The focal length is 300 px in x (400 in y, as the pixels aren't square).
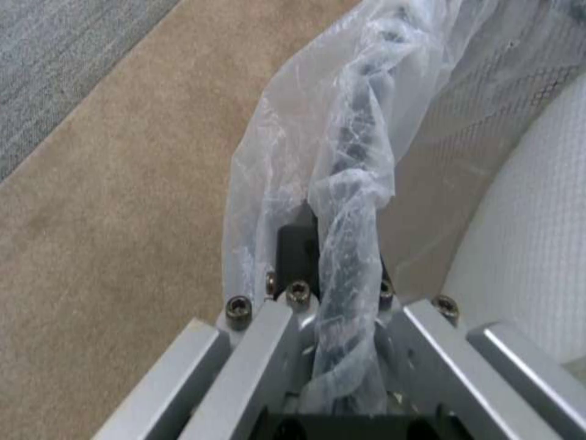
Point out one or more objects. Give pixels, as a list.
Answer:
- slipper (531, 244)
- bag (347, 183)

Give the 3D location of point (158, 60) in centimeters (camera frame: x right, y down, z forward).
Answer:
(-25.5, -22.9, 56.3)

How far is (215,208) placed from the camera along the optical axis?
1.488 feet

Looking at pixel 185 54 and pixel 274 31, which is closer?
pixel 185 54

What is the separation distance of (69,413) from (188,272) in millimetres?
170

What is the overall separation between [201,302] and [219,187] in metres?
0.144

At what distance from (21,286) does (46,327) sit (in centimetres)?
5.6

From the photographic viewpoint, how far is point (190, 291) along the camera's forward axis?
39.7 cm

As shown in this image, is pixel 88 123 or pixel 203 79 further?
pixel 203 79

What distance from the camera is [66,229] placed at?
40.1cm

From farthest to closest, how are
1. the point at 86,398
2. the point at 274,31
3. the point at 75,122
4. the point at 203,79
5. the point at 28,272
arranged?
the point at 274,31 > the point at 203,79 > the point at 75,122 > the point at 28,272 > the point at 86,398

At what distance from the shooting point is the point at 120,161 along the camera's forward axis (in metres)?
0.459

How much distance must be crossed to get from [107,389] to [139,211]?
18.2 cm

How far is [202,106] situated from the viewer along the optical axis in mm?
536

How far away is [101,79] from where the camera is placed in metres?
0.522

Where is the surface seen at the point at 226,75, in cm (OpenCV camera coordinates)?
(-12.9, -21.3, 57.9)

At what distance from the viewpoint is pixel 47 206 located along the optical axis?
410 mm

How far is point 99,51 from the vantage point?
0.548m
